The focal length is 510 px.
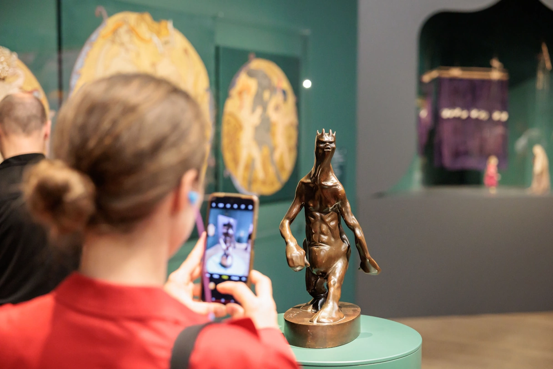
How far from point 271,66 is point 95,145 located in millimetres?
3311

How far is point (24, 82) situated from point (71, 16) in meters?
0.48

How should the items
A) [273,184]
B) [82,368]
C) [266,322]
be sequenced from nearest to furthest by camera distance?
[82,368] < [266,322] < [273,184]

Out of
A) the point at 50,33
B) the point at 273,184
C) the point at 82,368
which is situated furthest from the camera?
the point at 273,184

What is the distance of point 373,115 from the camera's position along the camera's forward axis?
4.16m

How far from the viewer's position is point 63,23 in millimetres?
2695

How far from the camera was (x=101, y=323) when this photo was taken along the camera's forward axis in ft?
2.45

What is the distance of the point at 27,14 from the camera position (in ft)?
8.39

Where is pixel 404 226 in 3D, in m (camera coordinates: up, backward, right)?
(-0.36, -4.35, 1.10)

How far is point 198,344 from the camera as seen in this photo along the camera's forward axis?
725 millimetres

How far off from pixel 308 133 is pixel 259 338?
11.6ft

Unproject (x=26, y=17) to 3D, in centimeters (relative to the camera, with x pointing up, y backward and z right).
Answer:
(84, -256, -126)

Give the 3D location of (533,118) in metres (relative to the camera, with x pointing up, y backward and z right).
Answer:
(0.76, -5.87, 2.98)

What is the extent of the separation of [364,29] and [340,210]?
2565 mm

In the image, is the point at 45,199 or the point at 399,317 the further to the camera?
the point at 399,317

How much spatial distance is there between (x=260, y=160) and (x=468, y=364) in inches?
83.1

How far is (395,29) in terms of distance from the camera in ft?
13.6

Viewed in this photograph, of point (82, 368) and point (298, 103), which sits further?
point (298, 103)

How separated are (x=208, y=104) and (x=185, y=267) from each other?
2.44 metres

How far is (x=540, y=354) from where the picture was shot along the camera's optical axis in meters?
3.80

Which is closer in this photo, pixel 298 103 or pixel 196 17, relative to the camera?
pixel 196 17

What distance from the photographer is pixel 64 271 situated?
1.99m

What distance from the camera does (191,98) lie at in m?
0.81
